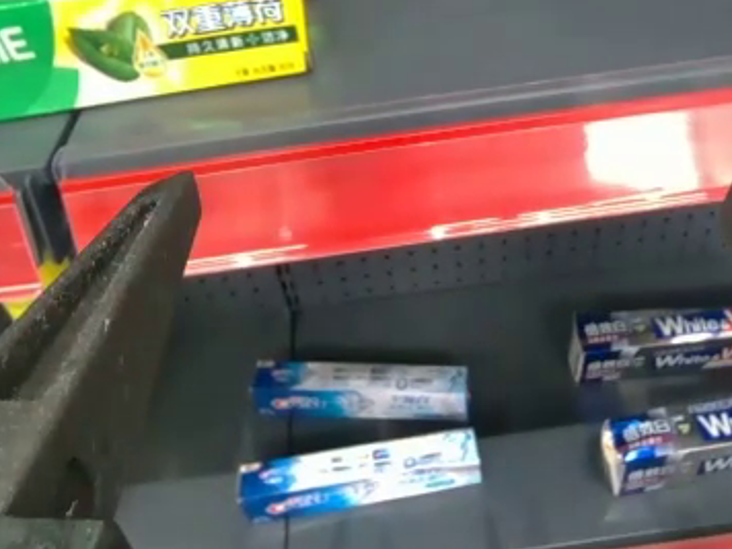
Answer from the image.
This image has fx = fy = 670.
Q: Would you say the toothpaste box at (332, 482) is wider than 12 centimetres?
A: No
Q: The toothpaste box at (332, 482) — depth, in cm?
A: 58.7
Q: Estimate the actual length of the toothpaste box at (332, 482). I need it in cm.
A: 21.1
